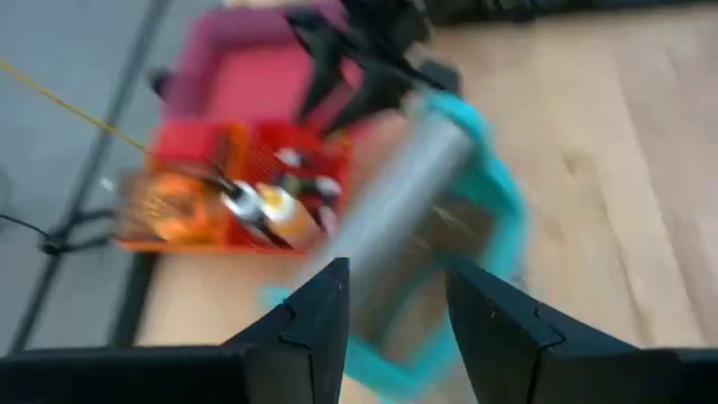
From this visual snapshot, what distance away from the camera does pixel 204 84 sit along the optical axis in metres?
0.500

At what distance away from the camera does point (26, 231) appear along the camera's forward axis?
153.3 centimetres

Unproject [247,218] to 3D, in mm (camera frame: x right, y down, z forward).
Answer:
(-102, 11, 322)

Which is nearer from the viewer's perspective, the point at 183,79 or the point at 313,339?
the point at 313,339

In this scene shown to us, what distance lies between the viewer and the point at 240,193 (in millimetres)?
316

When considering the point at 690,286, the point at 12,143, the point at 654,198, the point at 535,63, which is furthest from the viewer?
the point at 12,143

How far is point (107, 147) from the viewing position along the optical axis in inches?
65.70

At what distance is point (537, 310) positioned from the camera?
7.1 centimetres

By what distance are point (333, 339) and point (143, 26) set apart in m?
2.503

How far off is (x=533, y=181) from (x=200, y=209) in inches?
14.05

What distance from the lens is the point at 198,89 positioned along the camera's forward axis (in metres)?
0.487

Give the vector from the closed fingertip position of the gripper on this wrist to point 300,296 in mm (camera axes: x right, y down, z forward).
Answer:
(-23, 0, -31)

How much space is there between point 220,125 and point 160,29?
2015 mm

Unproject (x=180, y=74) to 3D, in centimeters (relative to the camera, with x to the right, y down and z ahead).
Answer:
(-23.2, -16.8, 46.0)

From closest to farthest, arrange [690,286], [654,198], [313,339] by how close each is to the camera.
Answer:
[313,339] < [690,286] < [654,198]

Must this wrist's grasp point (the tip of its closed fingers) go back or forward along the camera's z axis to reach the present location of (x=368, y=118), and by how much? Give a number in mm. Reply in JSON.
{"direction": "forward", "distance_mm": 201}

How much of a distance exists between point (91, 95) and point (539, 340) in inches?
92.15

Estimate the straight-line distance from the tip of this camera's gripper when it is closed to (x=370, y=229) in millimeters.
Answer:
66

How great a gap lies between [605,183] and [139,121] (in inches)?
74.57

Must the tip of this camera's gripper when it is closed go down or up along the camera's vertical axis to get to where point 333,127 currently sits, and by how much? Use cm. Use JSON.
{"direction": "up", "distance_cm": 8.4}

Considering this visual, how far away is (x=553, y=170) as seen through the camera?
38.7 centimetres

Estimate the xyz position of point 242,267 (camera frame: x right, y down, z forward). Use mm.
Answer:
(-131, 68, 398)

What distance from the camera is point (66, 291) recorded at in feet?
4.531

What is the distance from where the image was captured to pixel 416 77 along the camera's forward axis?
0.917 ft

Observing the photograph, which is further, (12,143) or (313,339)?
(12,143)

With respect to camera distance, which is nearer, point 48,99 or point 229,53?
point 229,53

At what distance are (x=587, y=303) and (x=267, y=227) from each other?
0.304 meters
